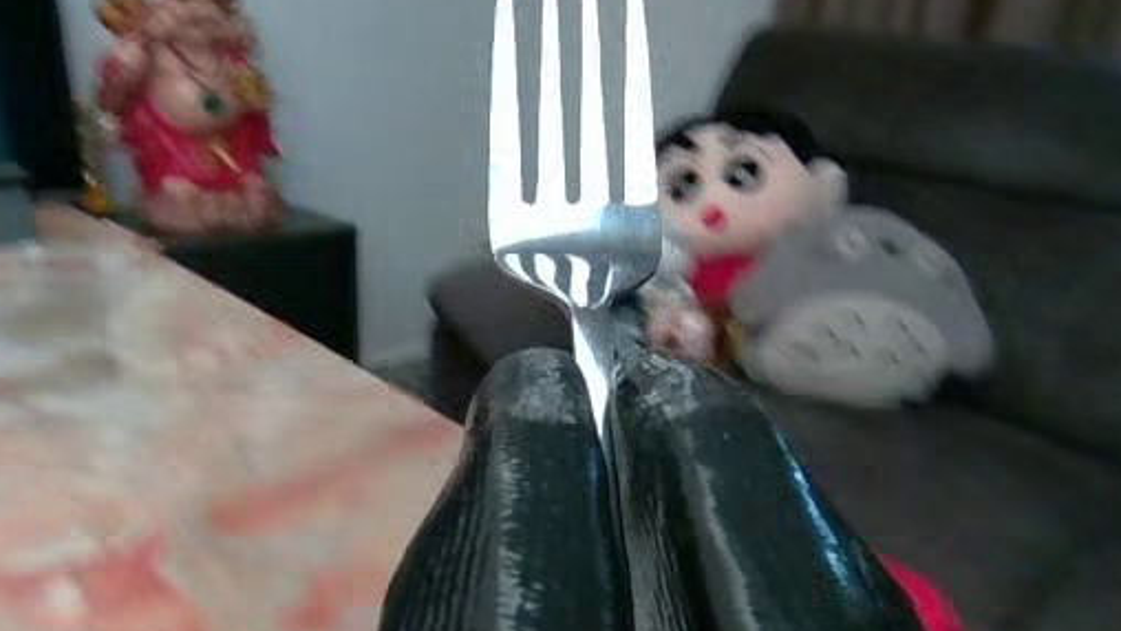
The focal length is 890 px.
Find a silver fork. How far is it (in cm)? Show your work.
Pixel: (588, 252)
Opposite edges: (488, 206), (654, 206)
Span in pixels = 654 − 488 = 166 px
Real span ≈ 2.1 cm
Distance = focal length × real span / span in pixels = 890 × 2.1 / 166 = 11.3 cm
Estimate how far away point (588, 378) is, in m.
0.103
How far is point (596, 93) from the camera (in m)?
0.123
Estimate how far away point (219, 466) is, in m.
0.394
